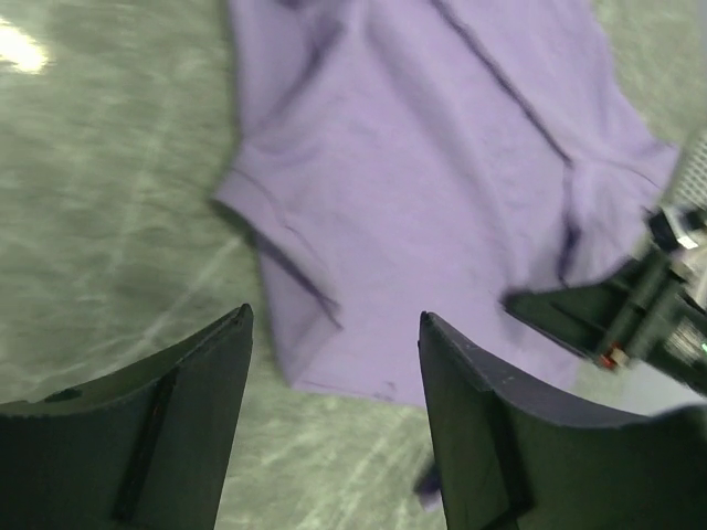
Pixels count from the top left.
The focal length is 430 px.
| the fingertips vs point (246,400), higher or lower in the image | Higher. |
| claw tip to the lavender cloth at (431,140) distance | 17.4 cm. |
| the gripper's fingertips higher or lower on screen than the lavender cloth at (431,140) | Lower. |
